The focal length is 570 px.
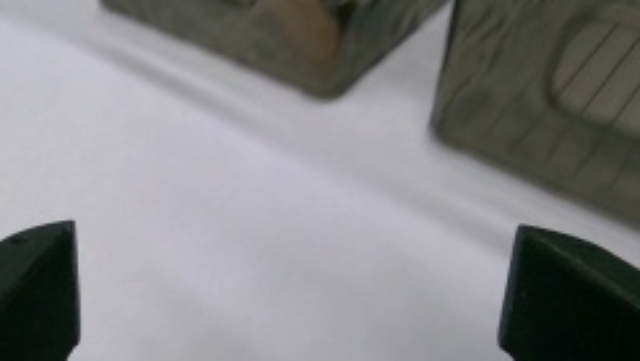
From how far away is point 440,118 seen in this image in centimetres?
20.3

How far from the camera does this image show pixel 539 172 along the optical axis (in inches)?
7.49

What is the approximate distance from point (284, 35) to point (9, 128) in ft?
0.392

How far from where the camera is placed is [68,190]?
0.195 metres

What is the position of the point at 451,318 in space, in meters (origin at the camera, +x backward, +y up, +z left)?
(-0.163, -0.039, -0.036)

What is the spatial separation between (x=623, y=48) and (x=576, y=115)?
3.79 inches

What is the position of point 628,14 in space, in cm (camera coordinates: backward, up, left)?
(-14.8, 3.9, -7.2)

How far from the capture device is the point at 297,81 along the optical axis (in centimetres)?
22.8

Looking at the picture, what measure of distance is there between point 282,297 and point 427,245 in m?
0.048

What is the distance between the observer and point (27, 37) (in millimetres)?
267

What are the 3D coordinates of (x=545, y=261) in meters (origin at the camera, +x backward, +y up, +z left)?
(-0.092, -0.012, -0.034)

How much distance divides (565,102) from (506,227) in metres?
0.041

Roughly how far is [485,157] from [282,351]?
9.7cm

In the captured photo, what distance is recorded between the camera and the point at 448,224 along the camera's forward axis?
7.32 inches

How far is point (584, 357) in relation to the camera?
84mm

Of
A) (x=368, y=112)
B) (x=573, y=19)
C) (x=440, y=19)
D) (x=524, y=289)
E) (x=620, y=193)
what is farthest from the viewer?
(x=440, y=19)

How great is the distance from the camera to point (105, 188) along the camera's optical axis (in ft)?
0.643

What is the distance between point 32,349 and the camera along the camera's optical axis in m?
0.073

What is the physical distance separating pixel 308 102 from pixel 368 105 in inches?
0.91

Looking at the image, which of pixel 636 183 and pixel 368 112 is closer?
pixel 636 183

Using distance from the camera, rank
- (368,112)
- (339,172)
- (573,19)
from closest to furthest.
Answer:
(573,19) < (339,172) < (368,112)

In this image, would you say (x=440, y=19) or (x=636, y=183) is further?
(x=440, y=19)

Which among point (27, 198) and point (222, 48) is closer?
point (27, 198)
